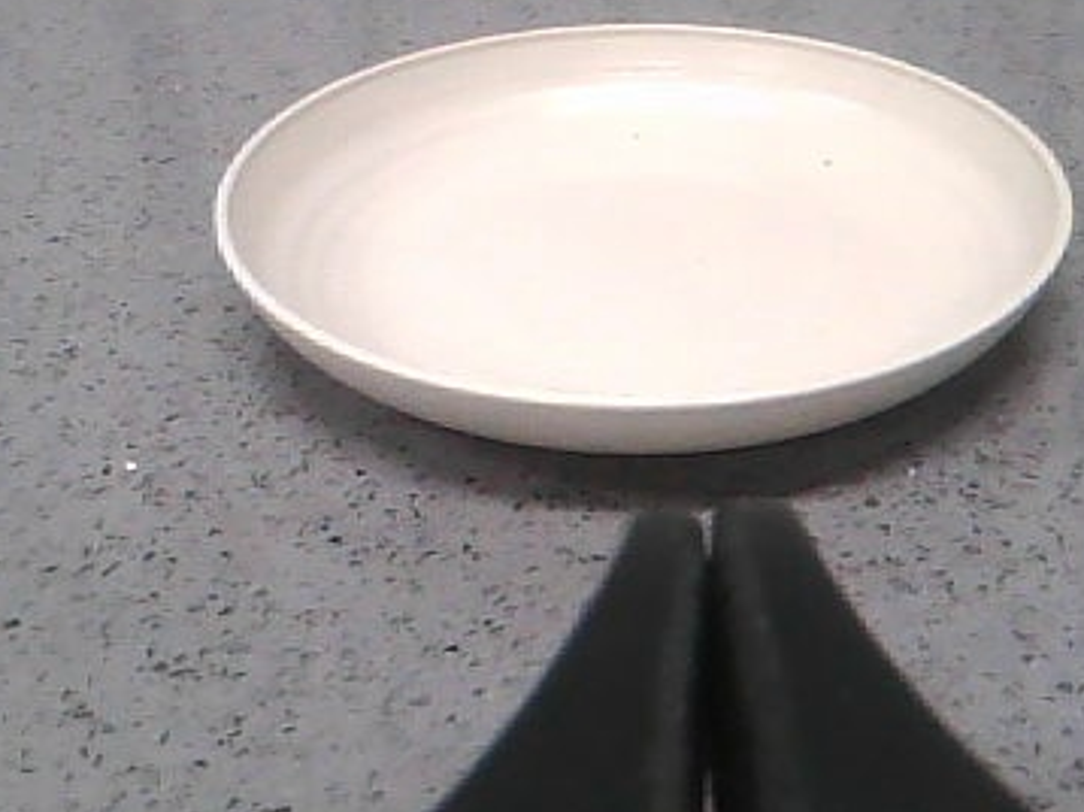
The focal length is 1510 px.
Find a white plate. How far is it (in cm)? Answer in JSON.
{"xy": [652, 240], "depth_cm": 36.8}
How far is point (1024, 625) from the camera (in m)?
0.258
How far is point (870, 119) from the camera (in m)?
0.411
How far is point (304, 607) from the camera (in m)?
0.260
